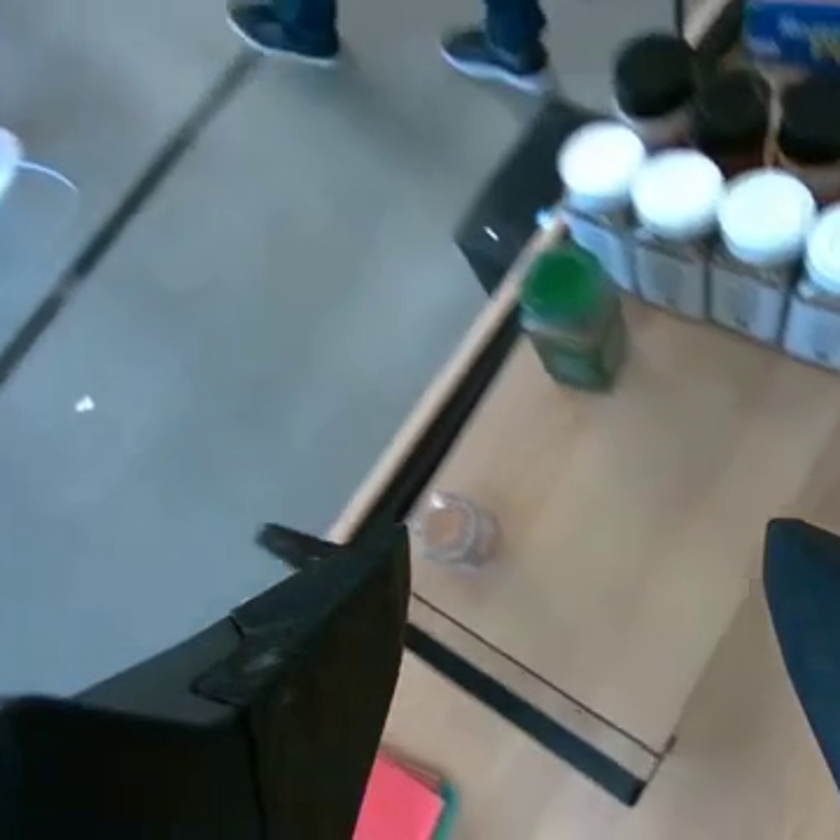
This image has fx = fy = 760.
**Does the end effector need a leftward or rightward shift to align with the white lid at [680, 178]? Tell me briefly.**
Right, as far as I can tell.

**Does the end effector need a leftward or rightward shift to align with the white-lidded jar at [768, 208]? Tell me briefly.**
Right, as far as I can tell.

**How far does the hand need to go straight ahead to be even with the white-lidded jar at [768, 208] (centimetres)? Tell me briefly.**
Roughly 28.3 centimetres.

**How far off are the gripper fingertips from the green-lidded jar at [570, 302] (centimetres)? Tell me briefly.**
About 28.0 centimetres straight-line.

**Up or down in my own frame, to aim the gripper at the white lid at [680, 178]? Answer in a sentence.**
It's up in the gripper's frame.

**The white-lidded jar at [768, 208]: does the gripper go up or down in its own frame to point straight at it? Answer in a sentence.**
Shift up.

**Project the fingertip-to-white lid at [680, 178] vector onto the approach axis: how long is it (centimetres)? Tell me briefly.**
30.5 centimetres or so.

